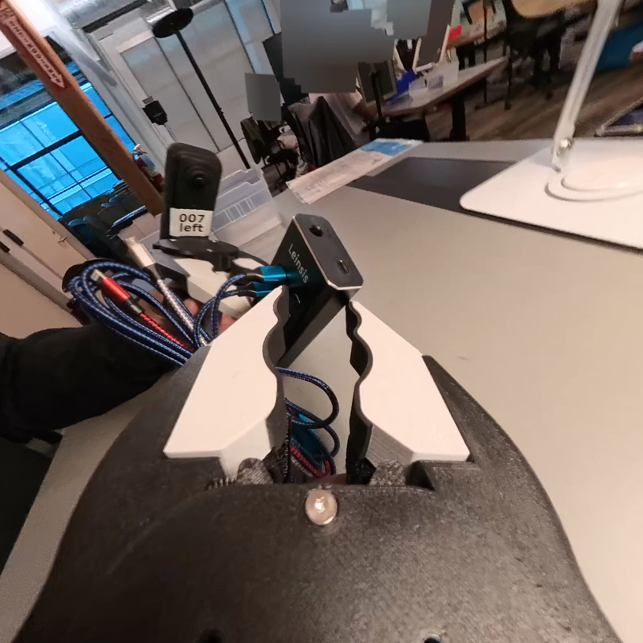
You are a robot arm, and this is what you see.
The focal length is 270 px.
> quick check: the point at <83, 184> or the point at <96, 74> closer to cam?
the point at <96, 74>
> Please compute the straight-line distance between the hub at <312, 275> and the red-sleeved plug at <114, 290>. No need to be exact.
97 mm
> Compared with the red-sleeved plug at <114, 290>, is the point at <20, 437> farther from the camera? Answer yes or no.
yes
> Which one's nearer, the hub at <312, 275> or the point at <630, 31>?
the hub at <312, 275>
> How far from the camera would you say the point at <472, 267> is? No need to be exact.
263 mm
> Give me the depth of the point at <504, 273>. No need to be exact.
242 mm
> the camera and the point at <46, 86> less than 4000 mm apart? Answer yes or no.
yes
> For the log: distance between the point at <96, 74> and the point at <20, 437>? No need to be exact.
6250 mm
